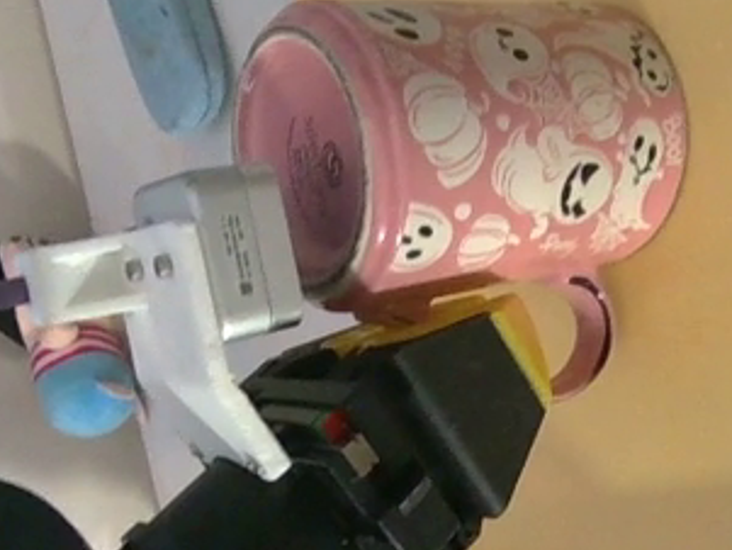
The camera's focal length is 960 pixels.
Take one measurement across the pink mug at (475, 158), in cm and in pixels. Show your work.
Actual span ≈ 13.6 cm
Edge pixels: (243, 69), (658, 229)
Apparent span = √((658 − 243)² + (229 − 69)²) = 445 px
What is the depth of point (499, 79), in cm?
25.2
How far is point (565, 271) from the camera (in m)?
0.311
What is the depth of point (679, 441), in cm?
33.1
